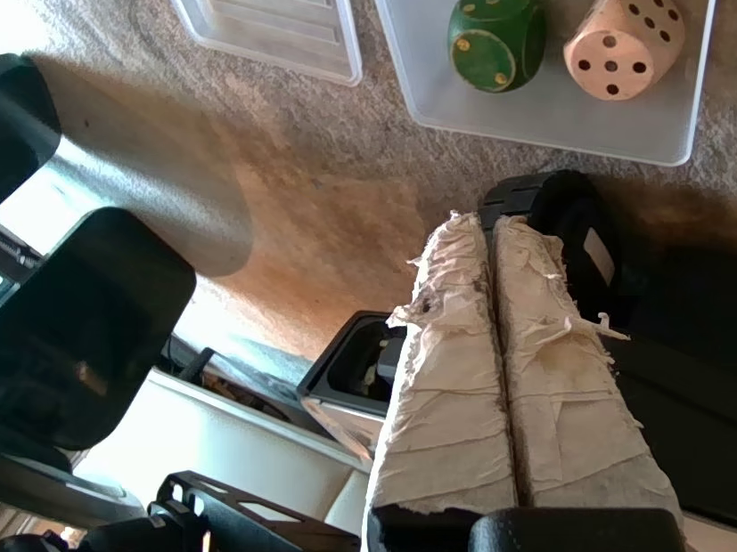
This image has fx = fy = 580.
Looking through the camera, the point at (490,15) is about 336 mm away.
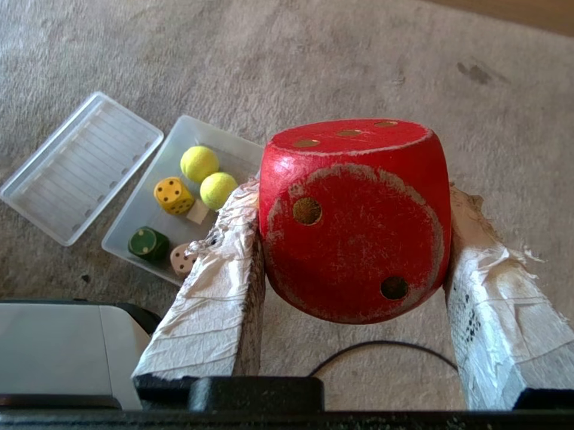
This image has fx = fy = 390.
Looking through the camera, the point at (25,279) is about 731 mm away.
